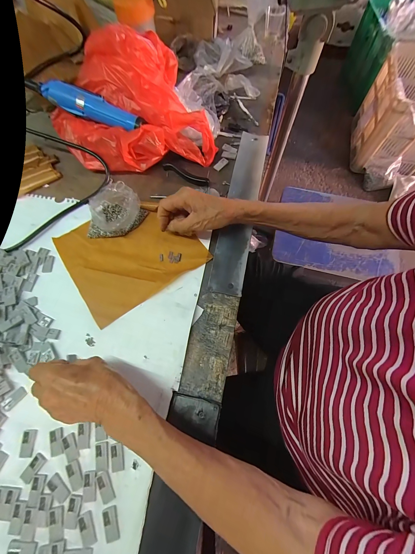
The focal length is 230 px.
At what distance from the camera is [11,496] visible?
0.254 meters

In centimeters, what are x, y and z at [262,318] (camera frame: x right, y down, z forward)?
(11.3, 8.6, 46.9)

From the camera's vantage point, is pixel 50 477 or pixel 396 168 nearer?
pixel 50 477

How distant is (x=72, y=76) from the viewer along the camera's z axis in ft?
1.429

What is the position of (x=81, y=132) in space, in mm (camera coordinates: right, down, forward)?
(-227, -261, 410)

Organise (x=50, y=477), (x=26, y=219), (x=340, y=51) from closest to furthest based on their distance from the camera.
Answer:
(x=50, y=477) < (x=26, y=219) < (x=340, y=51)

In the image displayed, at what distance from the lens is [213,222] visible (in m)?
0.316

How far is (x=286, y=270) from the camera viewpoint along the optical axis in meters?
0.439

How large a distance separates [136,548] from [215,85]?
0.726 m

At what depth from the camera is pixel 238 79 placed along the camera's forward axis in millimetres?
498

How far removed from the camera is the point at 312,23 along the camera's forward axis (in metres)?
0.433

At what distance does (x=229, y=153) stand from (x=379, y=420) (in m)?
0.450

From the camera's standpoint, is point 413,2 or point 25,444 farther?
point 413,2

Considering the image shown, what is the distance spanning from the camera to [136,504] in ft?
0.818

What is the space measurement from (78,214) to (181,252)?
20.1 centimetres

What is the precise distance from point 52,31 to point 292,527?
2.942 ft

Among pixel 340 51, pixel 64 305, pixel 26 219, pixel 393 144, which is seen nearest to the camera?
pixel 64 305

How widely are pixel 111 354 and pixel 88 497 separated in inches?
5.91

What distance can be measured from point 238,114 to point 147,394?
21.80 inches

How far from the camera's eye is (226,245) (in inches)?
14.15

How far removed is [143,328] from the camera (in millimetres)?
312

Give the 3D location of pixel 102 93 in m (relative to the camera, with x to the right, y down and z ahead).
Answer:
(-0.194, -0.341, 0.421)

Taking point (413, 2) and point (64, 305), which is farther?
point (413, 2)
